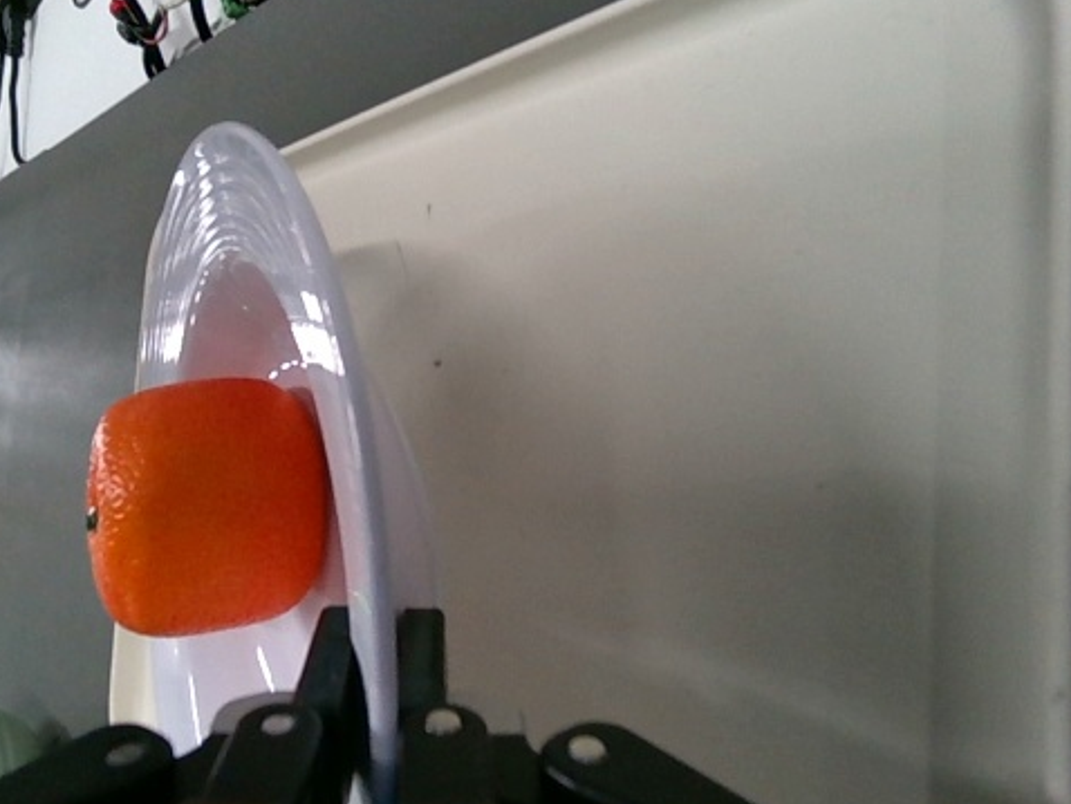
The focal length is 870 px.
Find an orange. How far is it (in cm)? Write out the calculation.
Position in the image: (207, 484)
Opposite edges: (190, 384), (224, 625)
Span in the image = √((224 − 190)² + (625 − 384)²) = 243 px
Actual span ≈ 5.9 cm
Distance from the camera = focal length × actual span / span in the image = 870 × 5.9 / 243 = 21.1 cm
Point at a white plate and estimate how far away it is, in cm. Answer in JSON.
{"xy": [711, 272], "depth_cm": 19.1}
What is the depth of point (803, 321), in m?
0.173
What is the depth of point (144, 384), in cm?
28.6
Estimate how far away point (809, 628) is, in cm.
16.6
